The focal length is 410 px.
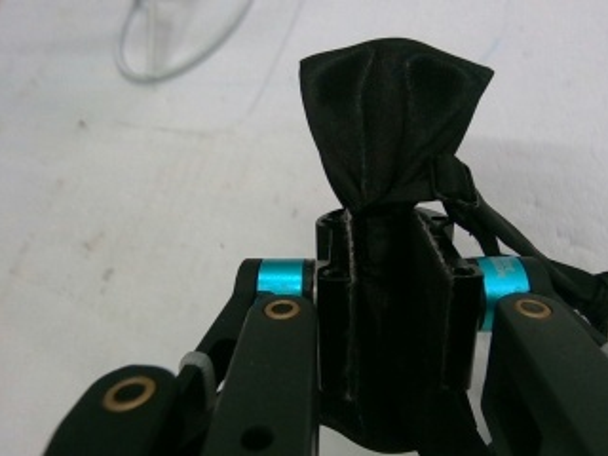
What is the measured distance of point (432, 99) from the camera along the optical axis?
0.10 meters

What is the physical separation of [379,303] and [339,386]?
2.1cm

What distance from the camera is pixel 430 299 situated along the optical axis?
8.4cm

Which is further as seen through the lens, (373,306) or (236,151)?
(236,151)

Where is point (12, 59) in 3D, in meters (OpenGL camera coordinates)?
(-0.298, 0.173, -0.447)

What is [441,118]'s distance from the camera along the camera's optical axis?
0.323 ft

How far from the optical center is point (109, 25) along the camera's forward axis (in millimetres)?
378

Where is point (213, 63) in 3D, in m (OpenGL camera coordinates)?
(-0.060, 0.111, -0.283)

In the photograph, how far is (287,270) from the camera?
88 millimetres

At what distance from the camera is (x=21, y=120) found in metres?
0.39

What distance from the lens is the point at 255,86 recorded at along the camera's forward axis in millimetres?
255

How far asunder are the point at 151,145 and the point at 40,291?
0.390 ft

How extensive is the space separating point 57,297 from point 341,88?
248 mm

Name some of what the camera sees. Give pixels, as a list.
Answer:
- black bow tie (392, 122)

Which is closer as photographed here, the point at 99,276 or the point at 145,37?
the point at 99,276

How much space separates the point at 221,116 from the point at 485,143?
6.28 inches

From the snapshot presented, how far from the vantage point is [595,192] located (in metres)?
0.14

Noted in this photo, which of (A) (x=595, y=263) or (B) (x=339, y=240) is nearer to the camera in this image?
(B) (x=339, y=240)
